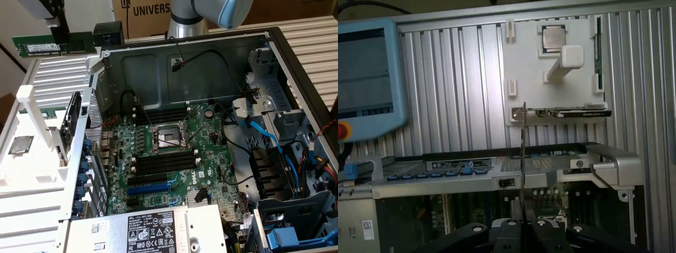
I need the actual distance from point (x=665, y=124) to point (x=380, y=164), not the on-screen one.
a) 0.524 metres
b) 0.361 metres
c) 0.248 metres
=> a
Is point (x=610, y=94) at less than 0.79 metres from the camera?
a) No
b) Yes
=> b
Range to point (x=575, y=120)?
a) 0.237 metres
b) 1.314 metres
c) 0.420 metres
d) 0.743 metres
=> c
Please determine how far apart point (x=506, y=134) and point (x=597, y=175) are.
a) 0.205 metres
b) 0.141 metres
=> a
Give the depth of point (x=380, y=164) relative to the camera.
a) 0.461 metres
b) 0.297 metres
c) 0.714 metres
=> b
